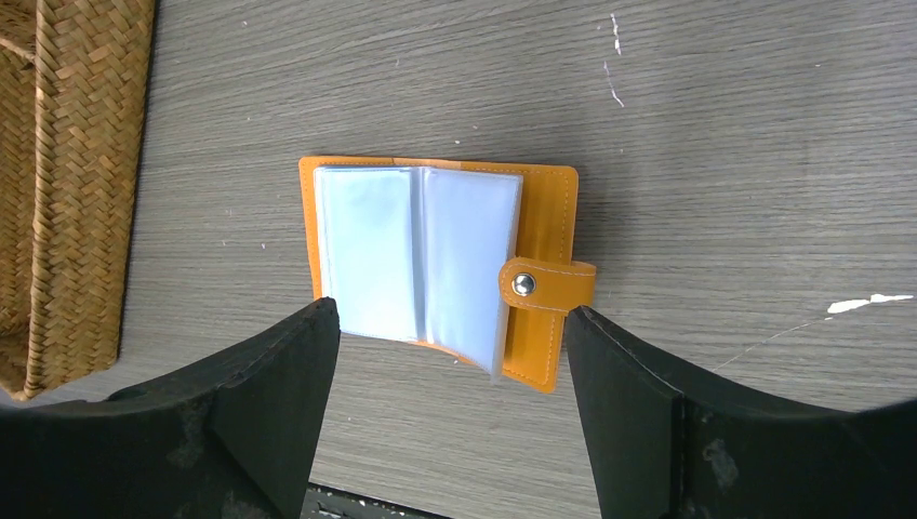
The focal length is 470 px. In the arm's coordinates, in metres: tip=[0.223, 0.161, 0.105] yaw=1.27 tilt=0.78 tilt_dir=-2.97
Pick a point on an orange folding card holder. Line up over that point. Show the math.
Orange folding card holder: at (565, 276)
Spot straight below the gripper: (503, 280)
Error right in the picture ≈ 0.023 m
Error up in the picture ≈ 0.003 m
Picture right, in the arm's axes = (cos(yaw), sin(yaw)) = (cos(1.27), sin(1.27)) = (0.296, 0.955)
Picture up, in the arm's axes = (-sin(yaw), cos(yaw)) = (-0.955, 0.296)
Move = error right × picture right + error up × picture up = 0.023 × (0.296, 0.955) + 0.003 × (-0.955, 0.296) = (0.004, 0.023) m
Target = tip + move = (0.223, 0.161) + (0.004, 0.023) = (0.227, 0.184) m
Distance to move = √(0.004² + 0.023²) = 0.023 m
Lined up before moving (within 0.02 m)? 0.023 ≥ 0.02, so no
